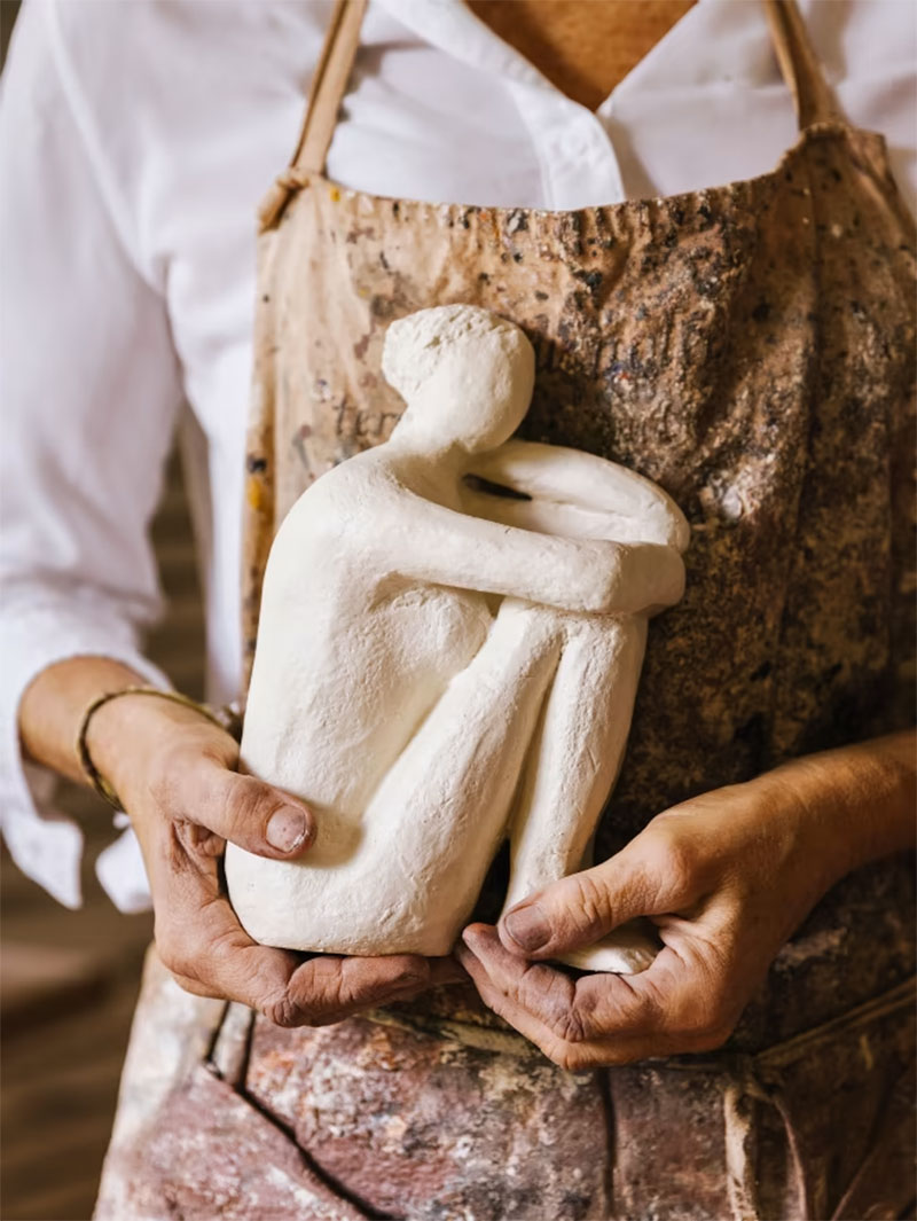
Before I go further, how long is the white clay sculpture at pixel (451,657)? Approx. 23.1 cm.
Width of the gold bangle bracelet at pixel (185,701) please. Approx. 6.8 cm.
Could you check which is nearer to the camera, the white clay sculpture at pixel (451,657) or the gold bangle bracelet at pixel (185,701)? The white clay sculpture.
